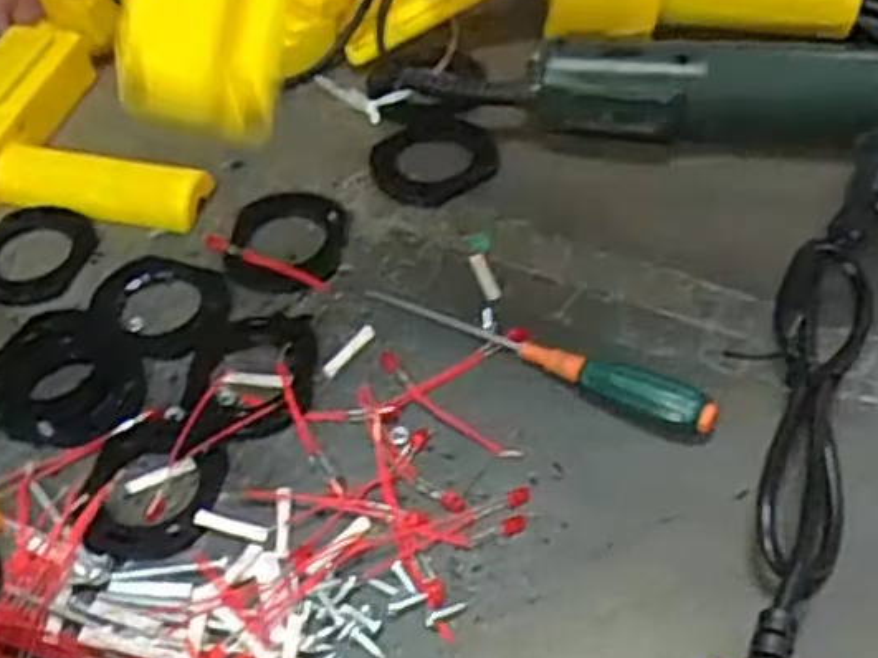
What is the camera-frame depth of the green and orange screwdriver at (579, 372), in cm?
39.0
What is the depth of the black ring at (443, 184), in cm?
47.2
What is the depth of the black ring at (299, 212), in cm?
44.7
